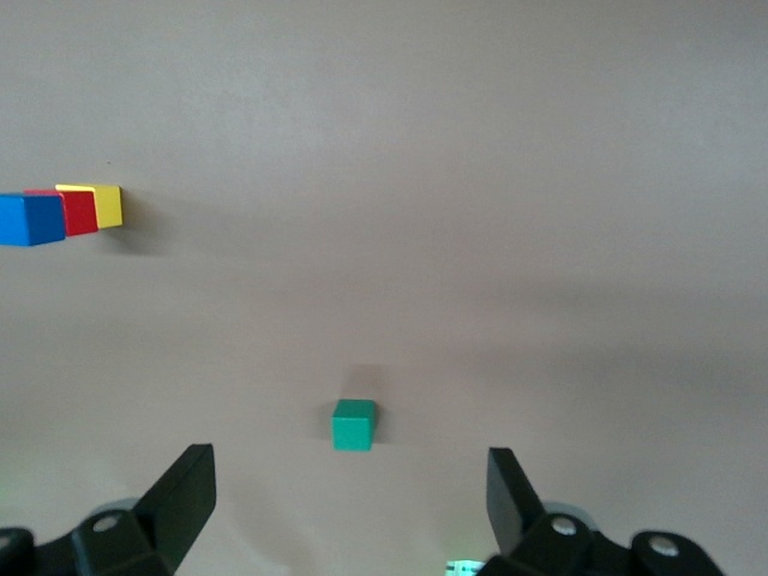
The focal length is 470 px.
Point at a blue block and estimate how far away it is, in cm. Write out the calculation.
Position in the image: (30, 219)
Edge pixels: (32, 196), (32, 245)
Size in pixels = 245 - 196 = 49 px
True size ≈ 4.9 cm
Distance from the camera = focal length × true size / size in pixels = 470 × 4.9 / 49 = 47.0 cm
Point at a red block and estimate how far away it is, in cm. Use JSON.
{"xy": [78, 204], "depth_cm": 52.9}
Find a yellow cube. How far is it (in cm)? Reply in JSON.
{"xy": [105, 192], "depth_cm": 57.3}
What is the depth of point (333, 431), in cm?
59.4
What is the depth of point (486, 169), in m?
0.55
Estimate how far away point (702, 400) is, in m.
0.59
